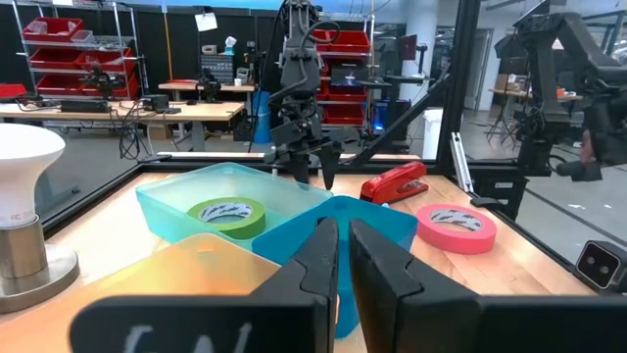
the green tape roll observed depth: 20.4in.
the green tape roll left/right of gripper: Left.
